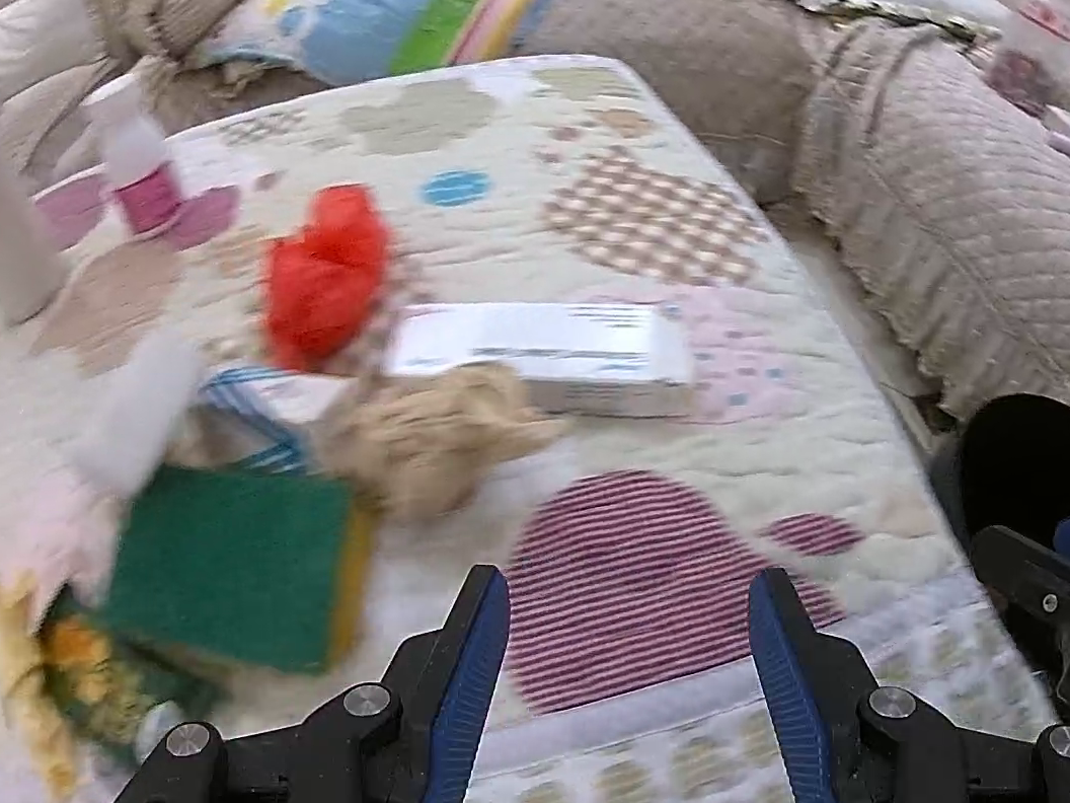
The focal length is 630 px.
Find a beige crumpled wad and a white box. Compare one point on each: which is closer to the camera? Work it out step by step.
Beige crumpled wad: at (424, 448), depth ≈ 19.7 cm
White box: at (545, 359), depth ≈ 24.6 cm
Depths: 19.7 < 24.6
Answer: beige crumpled wad
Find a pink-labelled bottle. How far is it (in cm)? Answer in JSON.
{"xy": [135, 164], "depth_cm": 26.7}
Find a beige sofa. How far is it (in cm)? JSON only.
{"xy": [991, 240], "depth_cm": 73.0}
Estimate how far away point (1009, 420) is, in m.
0.318
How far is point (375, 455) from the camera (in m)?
0.203
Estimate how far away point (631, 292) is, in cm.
30.2
